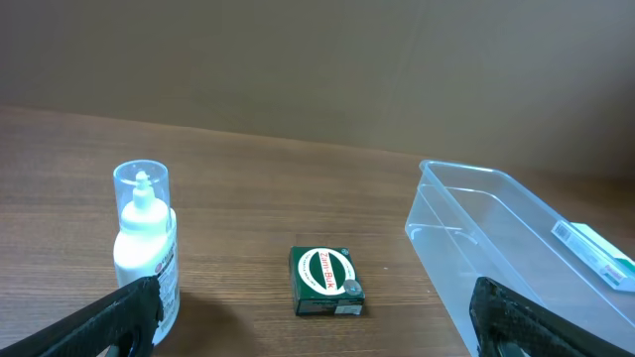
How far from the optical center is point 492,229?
1.415 feet

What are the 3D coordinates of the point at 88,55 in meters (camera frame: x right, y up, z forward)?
(-0.363, 0.196, 0.501)

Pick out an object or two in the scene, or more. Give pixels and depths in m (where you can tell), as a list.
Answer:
- clear bottle [144,247]
- dark green box [327,283]: 0.295 m

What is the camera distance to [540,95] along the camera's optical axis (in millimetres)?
661

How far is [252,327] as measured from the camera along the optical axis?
0.27 m

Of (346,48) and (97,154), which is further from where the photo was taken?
(346,48)

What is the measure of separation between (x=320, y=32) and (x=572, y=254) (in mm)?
464

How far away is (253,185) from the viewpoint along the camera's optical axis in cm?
45.8

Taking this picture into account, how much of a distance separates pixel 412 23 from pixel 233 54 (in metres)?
0.31

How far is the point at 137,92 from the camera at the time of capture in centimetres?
54.1

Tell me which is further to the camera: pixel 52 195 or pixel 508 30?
pixel 508 30

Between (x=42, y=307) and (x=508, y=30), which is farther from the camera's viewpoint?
(x=508, y=30)

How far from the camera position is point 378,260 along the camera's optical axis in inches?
14.68

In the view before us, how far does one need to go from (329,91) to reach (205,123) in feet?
0.77

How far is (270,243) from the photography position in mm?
362

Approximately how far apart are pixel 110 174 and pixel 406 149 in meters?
0.53

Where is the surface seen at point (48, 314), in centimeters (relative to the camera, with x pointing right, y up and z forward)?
(-20.7, -10.3, 24.3)

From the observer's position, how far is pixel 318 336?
10.75 inches
